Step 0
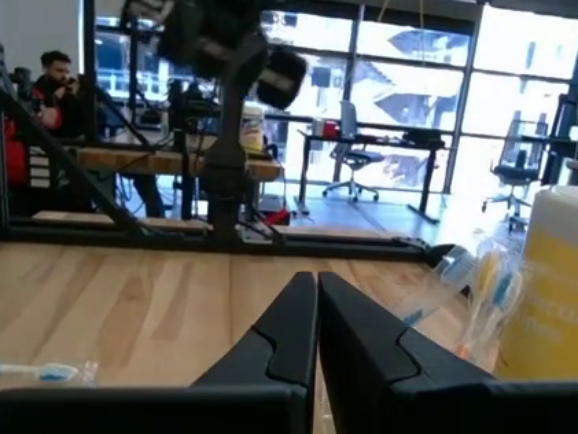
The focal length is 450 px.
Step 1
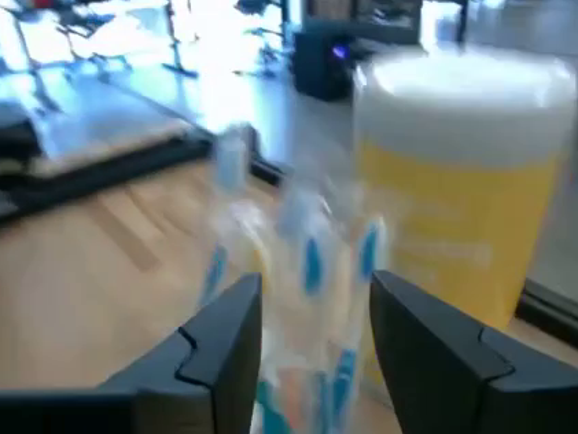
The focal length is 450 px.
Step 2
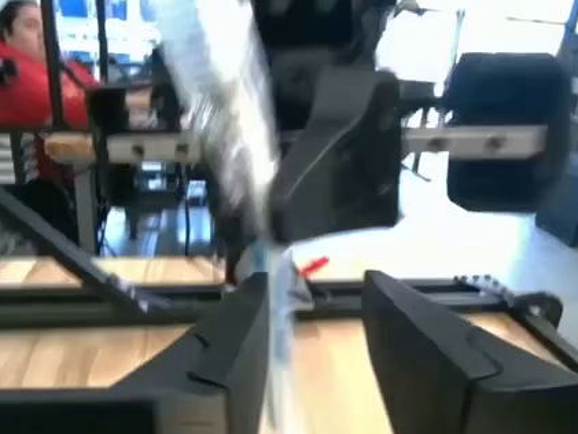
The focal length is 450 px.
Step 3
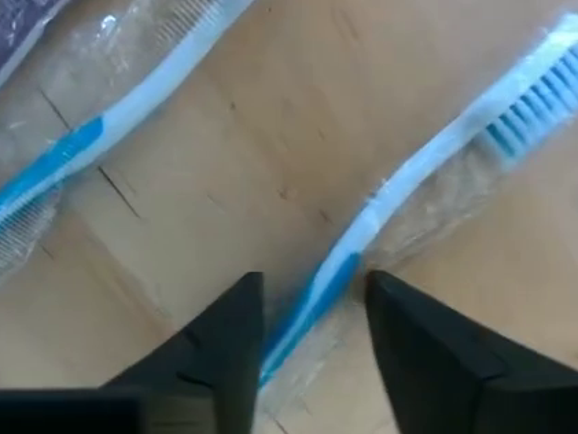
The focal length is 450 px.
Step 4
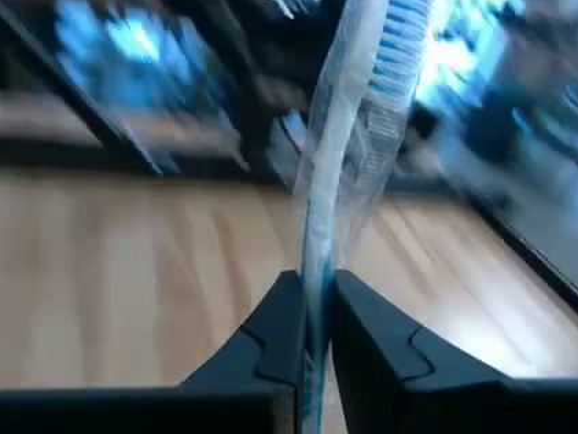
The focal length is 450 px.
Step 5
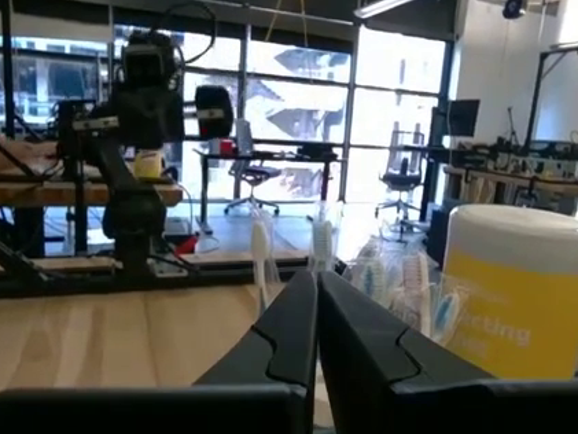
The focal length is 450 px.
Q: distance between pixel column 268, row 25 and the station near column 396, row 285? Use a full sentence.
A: The 3D distance between pixel column 268, row 25 and the station near column 396, row 285 comes to 4.752 metres.
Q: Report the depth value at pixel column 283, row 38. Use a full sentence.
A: The camera is separated from pixel column 283, row 38 by 4.671 metres.
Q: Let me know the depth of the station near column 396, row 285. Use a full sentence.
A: From where the picture was taken, the station near column 396, row 285 is about 0.299 metres away.
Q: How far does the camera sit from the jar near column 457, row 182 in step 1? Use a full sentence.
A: The jar near column 457, row 182 in step 1 appears at a camera distance of 0.201 metres.
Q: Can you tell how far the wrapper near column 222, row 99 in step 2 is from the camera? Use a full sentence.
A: The wrapper near column 222, row 99 in step 2 appears at a camera distance of 0.100 metres.
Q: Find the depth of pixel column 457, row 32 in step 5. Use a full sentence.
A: The camera sees pixel column 457, row 32 in step 5 at a depth of 5.058 metres.
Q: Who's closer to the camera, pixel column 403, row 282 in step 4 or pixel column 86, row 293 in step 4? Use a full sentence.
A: Looking at pixel column 403, row 282 in step 4 and pixel column 86, row 293 in step 4, what sits nearer the lens is pixel column 86, row 293 in step 4.
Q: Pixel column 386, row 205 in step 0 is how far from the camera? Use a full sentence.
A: The camera depth at pixel column 386, row 205 in step 0 is 4.640 metres.
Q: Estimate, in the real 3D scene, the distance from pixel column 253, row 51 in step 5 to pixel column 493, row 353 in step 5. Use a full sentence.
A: The 3D distance between pixel column 253, row 51 in step 5 and pixel column 493, row 353 in step 5 comes to 4.681 metres.
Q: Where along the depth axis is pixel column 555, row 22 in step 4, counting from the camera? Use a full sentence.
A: Relative to the camera, pixel column 555, row 22 in step 4 sits at a depth of 3.257 metres.
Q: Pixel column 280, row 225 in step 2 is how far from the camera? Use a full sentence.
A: The camera is separated from pixel column 280, row 225 in step 2 by 0.111 metres.
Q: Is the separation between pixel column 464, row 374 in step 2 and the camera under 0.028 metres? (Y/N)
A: N.
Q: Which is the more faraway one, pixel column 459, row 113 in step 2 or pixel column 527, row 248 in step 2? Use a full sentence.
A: Of the two, pixel column 459, row 113 in step 2 and pixel column 527, row 248 in step 2, the farther is pixel column 527, row 248 in step 2.
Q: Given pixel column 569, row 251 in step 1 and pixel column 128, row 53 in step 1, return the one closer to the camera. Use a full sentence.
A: Looking at pixel column 569, row 251 in step 1 and pixel column 128, row 53 in step 1, what sits nearer the lens is pixel column 569, row 251 in step 1.
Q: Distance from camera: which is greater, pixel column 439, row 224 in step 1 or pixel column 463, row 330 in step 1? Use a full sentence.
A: Depth comparison of pixel column 439, row 224 in step 1 and pixel column 463, row 330 in step 1: the farther is pixel column 439, row 224 in step 1.
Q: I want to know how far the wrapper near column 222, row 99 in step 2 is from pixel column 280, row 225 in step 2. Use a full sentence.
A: A straight line from the wrapper near column 222, row 99 in step 2 to pixel column 280, row 225 in step 2 would be 0.033 metres long.
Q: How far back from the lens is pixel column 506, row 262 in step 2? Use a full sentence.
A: The photo places pixel column 506, row 262 in step 2 at a depth of 2.687 metres.
